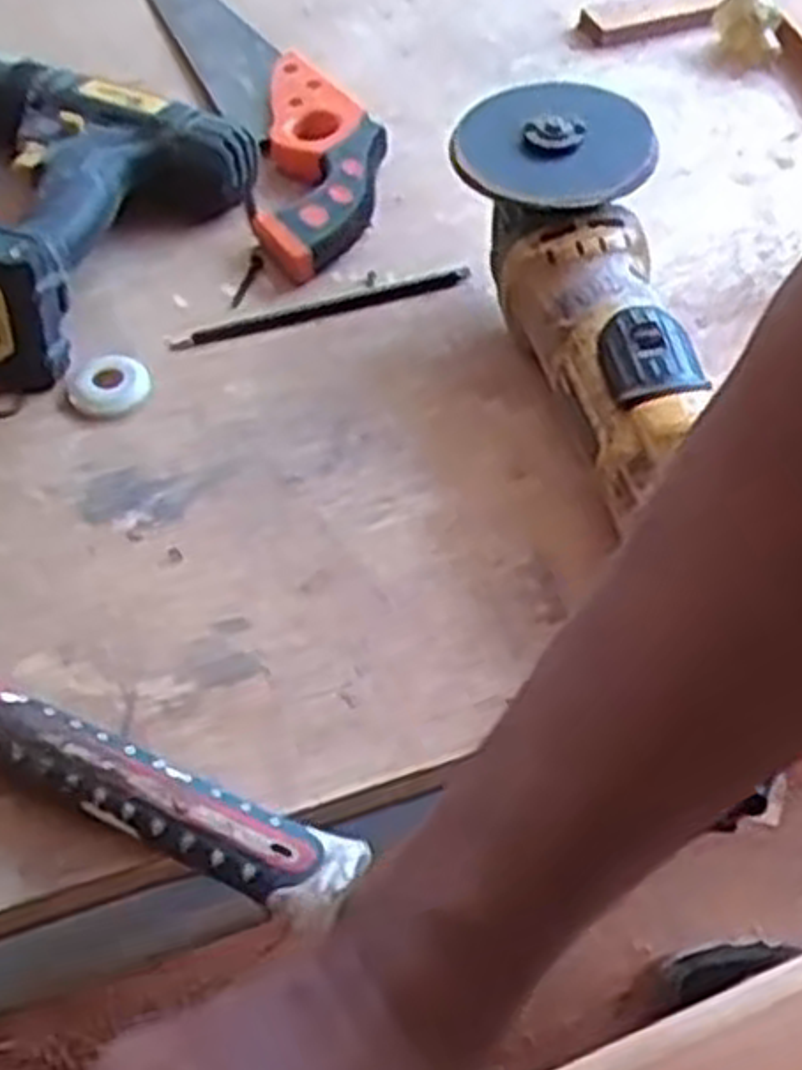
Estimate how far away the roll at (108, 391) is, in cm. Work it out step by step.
Opposite edges: (65, 387), (152, 387)
Real size ≈ 4.3 cm
Apparent size = 152 − 65 = 87 px
Focal length ≈ 1260 px
Distance from the camera = focal length × real size ÷ apparent size = 1260 × 4.3 ÷ 87 = 62.3 cm
